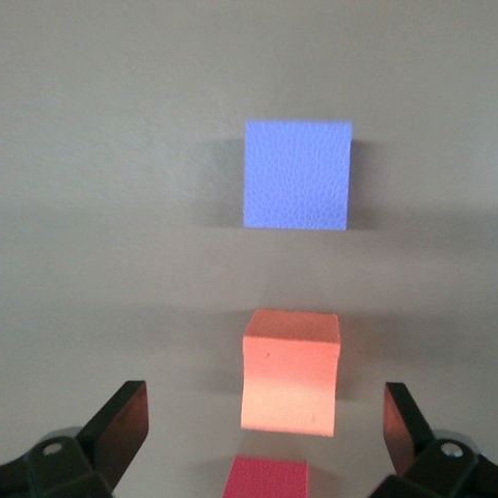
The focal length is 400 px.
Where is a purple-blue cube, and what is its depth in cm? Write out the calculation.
Location: (297, 174)
Edge pixels: (295, 229), (298, 120)
Span in pixels = sqrt((298 - 295)**2 + (229 - 120)**2) = 109 px
Actual span ~ 6.2 cm
Depth = focal length * actual span / span in pixels = 400 * 6.2 / 109 = 22.8 cm
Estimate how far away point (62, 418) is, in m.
0.332
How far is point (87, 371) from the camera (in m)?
0.324
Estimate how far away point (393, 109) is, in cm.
27.7
